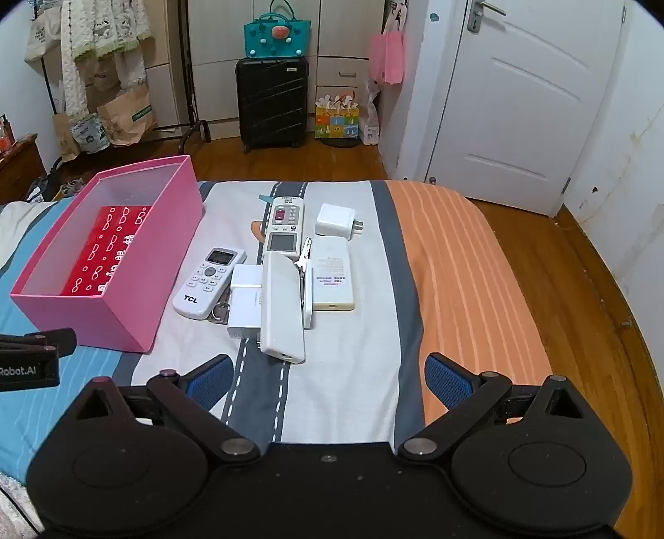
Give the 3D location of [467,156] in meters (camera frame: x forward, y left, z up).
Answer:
(1.221, -0.638, 0.617)

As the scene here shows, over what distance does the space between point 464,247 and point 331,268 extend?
0.738ft

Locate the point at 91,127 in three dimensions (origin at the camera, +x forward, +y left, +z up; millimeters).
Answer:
(1149, 1299, 904)

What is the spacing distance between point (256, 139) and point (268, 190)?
1.180m

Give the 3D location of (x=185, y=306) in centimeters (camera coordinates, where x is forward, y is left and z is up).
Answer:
(35.4, 17.6, -1.8)

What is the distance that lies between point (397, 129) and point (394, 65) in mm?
313

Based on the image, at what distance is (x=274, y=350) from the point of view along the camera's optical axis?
306 mm

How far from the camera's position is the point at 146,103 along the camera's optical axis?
128.4 cm

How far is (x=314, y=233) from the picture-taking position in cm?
46.7

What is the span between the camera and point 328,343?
1.141 ft

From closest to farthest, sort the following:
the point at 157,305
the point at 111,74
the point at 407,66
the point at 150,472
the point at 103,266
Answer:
the point at 150,472, the point at 157,305, the point at 103,266, the point at 407,66, the point at 111,74

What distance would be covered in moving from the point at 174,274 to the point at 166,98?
1.691 metres

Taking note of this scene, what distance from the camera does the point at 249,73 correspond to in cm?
119.7

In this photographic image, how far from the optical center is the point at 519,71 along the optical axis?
859 mm

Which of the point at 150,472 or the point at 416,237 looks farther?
the point at 416,237

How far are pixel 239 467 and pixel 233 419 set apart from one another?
0.266 m

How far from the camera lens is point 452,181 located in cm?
132.8

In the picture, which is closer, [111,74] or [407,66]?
[407,66]

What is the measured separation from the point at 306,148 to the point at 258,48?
0.632m

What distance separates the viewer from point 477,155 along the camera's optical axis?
1.209 m

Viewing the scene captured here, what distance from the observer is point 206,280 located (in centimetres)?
38.0

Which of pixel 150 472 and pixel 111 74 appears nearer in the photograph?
pixel 150 472

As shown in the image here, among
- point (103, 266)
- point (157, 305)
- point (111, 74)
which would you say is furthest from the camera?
point (111, 74)
